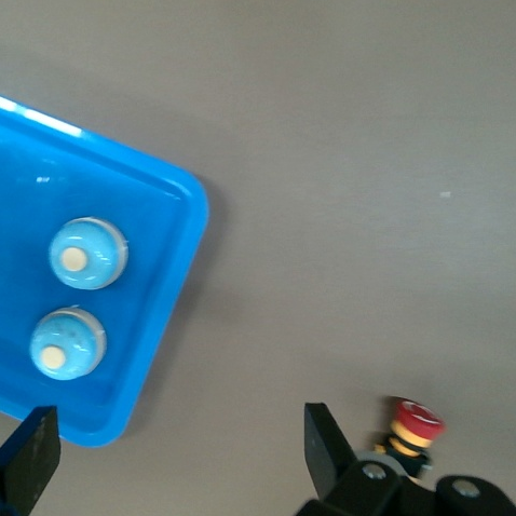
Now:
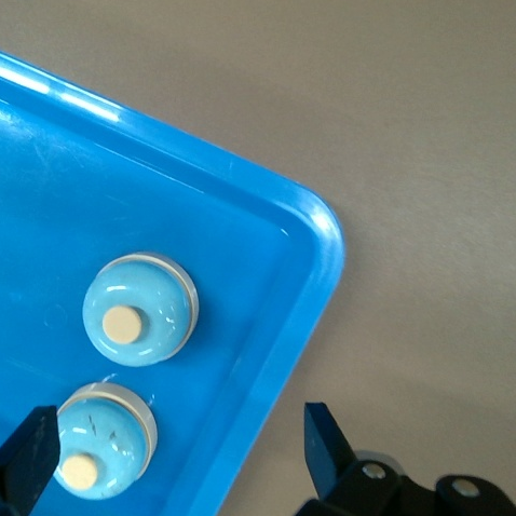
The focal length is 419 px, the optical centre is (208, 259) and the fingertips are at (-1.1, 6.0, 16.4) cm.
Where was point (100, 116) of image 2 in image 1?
[53, 130]
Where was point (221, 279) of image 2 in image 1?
[140, 231]
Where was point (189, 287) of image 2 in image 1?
[119, 238]
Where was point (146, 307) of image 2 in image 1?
[87, 248]
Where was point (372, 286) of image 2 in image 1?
[233, 230]
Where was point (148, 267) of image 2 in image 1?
[90, 225]
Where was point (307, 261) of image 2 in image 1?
[187, 215]
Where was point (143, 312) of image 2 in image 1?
[85, 251]
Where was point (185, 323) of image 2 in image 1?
[116, 261]
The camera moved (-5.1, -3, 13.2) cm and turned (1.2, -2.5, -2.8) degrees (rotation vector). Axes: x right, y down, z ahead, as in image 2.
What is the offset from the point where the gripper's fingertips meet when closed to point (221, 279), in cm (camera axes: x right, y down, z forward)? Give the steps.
Same point in image 1: (140, 231)
Lens distortion: small
With the camera's turn undone = (140, 231) rotated by (-1.2, 2.5, 2.8) degrees = (160, 237)
Parallax in x = 160 - 221 = -61 px
Pixels from centre = 160 - 208 = -48 px
Depth = (focal length * move right - pixels from centre * move ahead) / parallax = (419 * (-5.1) - (-48) * 13.2) / (-61) = (-2136.9 - (-633.6)) / (-61) = -1503.3 / (-61) = 24.6 cm
Right of the camera = (x - centre x) * depth / focal length = (221 - 208) * 24.6 / 419 = 0.8 cm
Down from the camera = (y - centre y) * depth / focal length = (279 - 259) * 24.6 / 419 = 1.2 cm
Offset = (right, down, depth) - fingertips = (0.8, 1.2, 24.6) - (-1.1, 6.0, 16.4) = (1.9, -4.8, 8.2) cm
Between the fingers? no
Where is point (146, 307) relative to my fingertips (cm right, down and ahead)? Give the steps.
Same point in image 1: (87, 248)
Lens distortion: small
With the camera's turn undone = (87, 248) rotated by (-1.2, 2.5, 2.8) degrees = (107, 251)
Parallax in y = 251 - 307 = -56 px
Pixels from centre = 251 - 259 = -8 px
Depth = (focal length * move down - pixels from centre * move ahead) / parallax = (419 * (-3) - (-8) * 13.2) / (-56) = (-1257 - (-105.6)) / (-56) = -1151.4 / (-56) = 20.6 cm
Right of the camera = (x - centre x) * depth / focal length = (146 - 208) * 20.6 / 419 = -3.0 cm
Down from the camera = (y - centre y) * depth / focal length = (307 - 259) * 20.6 / 419 = 2.4 cm
Offset = (right, down, depth) - fingertips = (-3.0, 2.4, 20.6) - (-1.1, 6.0, 16.4) = (-1.9, -3.6, 4.2) cm
Between the fingers? no
